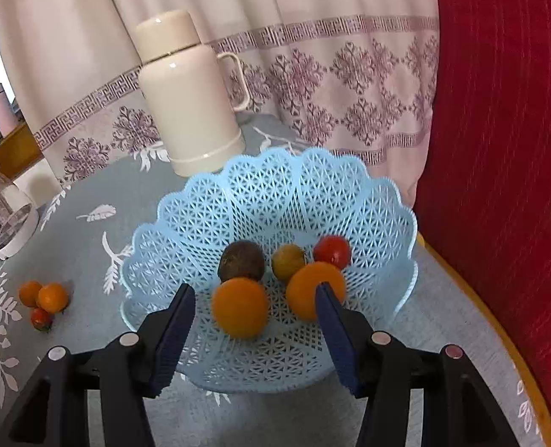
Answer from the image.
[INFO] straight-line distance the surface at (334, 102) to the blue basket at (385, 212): 60.0cm
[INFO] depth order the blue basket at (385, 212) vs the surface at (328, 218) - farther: the surface at (328, 218)
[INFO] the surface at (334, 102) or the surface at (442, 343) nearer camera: the surface at (442, 343)
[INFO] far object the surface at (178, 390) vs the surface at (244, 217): the surface at (244, 217)
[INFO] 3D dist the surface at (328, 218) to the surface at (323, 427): 17.3cm
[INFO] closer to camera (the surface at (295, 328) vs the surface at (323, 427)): the surface at (323, 427)
